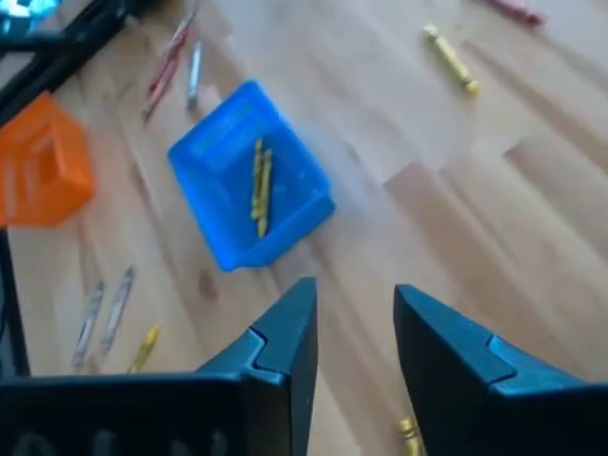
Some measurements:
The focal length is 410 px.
[request] Swinging the camera right or left: which one points it more at the blue basket seen at (x=210, y=157)?
[reply] Left.
[request] Suppose you stand behind the camera facing the same way. Which shoulder, right or left, is the yellow crayon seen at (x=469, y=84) farther from?
[reply] Left.
